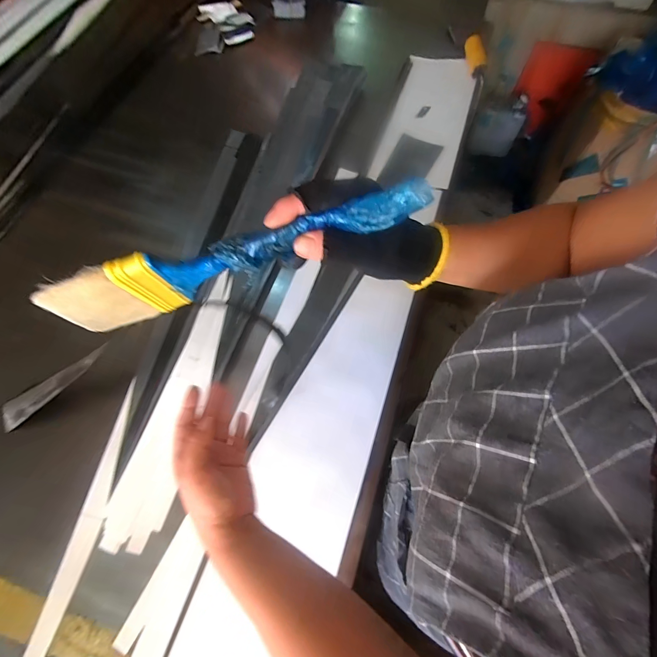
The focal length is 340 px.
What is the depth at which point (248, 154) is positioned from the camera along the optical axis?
0.710 m

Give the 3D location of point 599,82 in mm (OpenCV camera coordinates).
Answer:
(833, -755, 1042)

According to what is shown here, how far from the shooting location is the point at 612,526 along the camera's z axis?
0.152 metres

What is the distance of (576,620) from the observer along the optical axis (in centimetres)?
14.0

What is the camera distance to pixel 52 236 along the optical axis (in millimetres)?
637

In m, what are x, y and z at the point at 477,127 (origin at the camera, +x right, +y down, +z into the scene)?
(0.631, -0.850, 1.432)

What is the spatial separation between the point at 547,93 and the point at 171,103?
133.5 cm

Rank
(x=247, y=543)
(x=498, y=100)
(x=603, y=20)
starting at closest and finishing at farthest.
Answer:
1. (x=247, y=543)
2. (x=603, y=20)
3. (x=498, y=100)

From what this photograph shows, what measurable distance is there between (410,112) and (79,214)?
0.717 m

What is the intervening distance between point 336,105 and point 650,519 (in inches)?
32.89

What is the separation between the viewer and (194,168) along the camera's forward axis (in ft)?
2.346

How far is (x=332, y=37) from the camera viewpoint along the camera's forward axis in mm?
883

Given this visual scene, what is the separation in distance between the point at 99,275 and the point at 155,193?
1.906 feet

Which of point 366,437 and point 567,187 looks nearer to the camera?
point 366,437

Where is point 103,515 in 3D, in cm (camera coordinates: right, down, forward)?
(-31.0, 25.8, 46.7)

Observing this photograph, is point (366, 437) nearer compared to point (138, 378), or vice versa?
point (366, 437)

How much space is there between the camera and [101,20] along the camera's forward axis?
837 mm

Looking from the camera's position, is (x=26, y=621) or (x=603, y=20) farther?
(x=603, y=20)

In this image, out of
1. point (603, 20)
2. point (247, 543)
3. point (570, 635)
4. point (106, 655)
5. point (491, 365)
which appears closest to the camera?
point (570, 635)

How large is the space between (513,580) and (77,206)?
33.22 inches

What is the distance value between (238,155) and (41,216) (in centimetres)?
39.5

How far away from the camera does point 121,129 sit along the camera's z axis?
72.8 centimetres

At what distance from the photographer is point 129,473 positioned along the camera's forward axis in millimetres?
488
